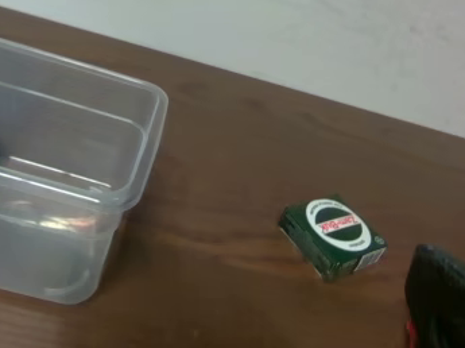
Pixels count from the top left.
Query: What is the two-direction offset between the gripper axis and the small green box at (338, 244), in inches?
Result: right 4.4, then down 6.2
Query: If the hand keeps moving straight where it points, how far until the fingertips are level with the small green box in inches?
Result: 7.6
